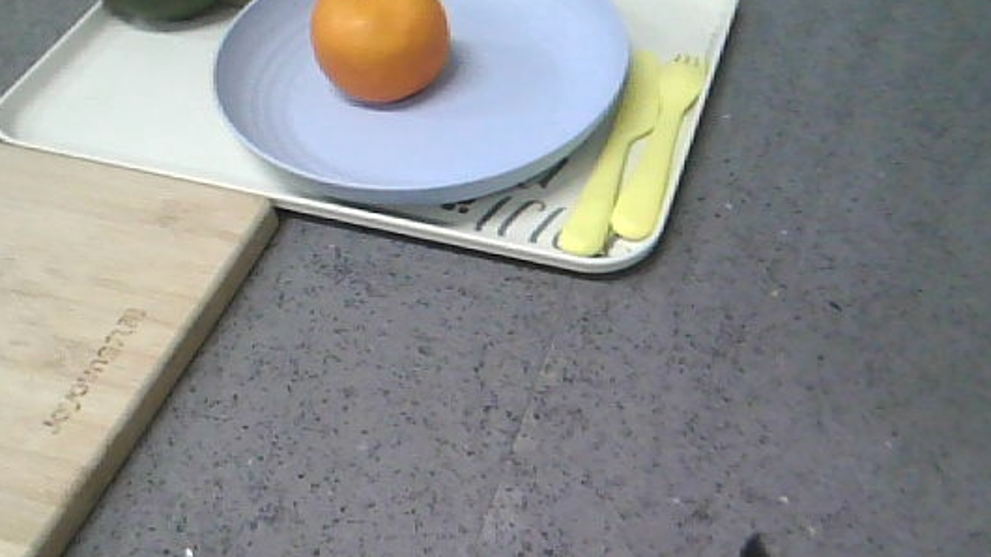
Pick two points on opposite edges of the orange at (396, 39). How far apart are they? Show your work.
True size: about 7.1 cm
Edges: (313, 39), (449, 39)
Apparent size = 449 - 313 = 136 px
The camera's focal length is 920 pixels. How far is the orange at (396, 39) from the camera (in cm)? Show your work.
Distance = focal length * true size / apparent size = 920 * 7.1 / 136 = 48.0 cm
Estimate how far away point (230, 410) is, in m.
0.41
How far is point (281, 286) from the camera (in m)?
0.45
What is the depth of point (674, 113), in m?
0.51
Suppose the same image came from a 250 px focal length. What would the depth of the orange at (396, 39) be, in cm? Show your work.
Distance = focal length * true size / apparent size = 250 * 7.1 / 136 = 13.1 cm
